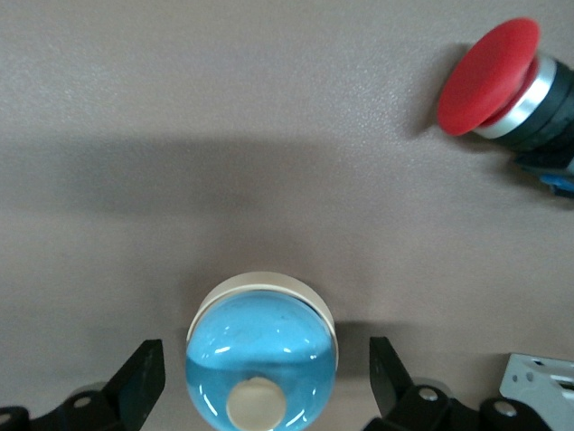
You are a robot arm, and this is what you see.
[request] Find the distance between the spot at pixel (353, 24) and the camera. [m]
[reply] Estimated at 0.128 m.
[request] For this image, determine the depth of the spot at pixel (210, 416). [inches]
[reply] Its depth is about 4.9 in.
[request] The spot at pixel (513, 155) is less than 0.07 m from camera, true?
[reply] no
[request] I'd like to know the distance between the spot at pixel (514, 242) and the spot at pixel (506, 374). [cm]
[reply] Around 6.1 cm.
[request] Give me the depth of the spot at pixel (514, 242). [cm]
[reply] Looks like 14.4 cm.
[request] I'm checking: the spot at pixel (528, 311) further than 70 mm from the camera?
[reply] yes
